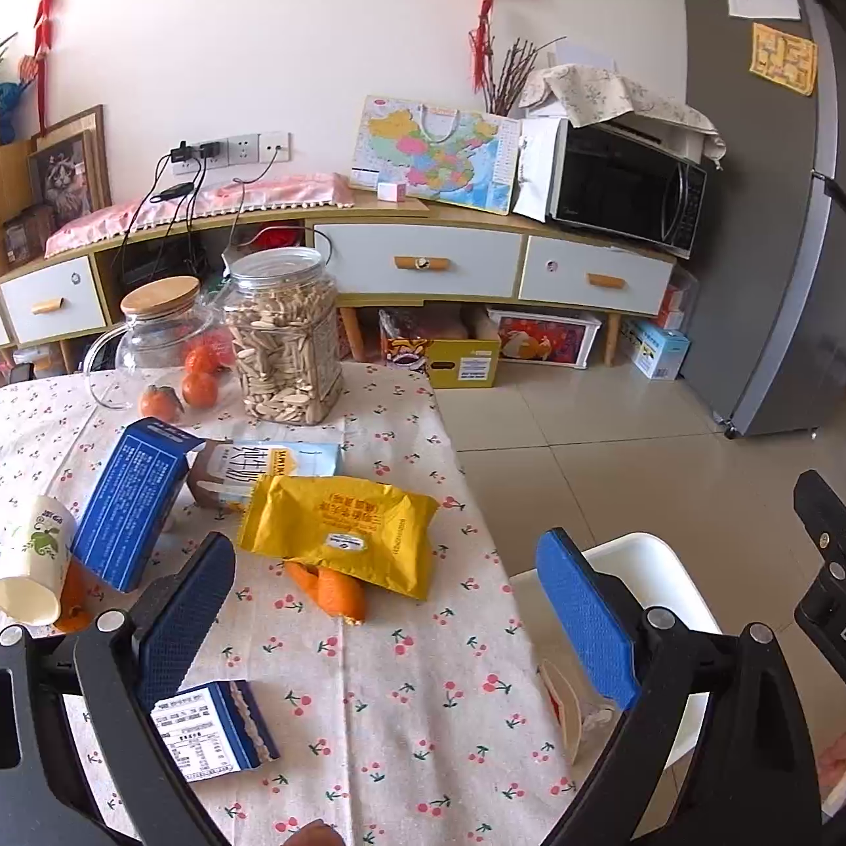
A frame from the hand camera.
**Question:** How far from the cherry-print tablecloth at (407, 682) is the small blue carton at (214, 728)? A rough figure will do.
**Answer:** Approximately 12 cm

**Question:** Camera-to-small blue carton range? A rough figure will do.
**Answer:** Approximately 16 cm

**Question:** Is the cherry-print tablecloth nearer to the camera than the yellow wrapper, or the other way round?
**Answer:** The cherry-print tablecloth

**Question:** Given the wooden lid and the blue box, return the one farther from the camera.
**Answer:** The wooden lid

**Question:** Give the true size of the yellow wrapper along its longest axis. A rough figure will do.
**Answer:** Approximately 12 cm

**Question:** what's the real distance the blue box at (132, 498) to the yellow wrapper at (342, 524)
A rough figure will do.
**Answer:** Approximately 15 cm

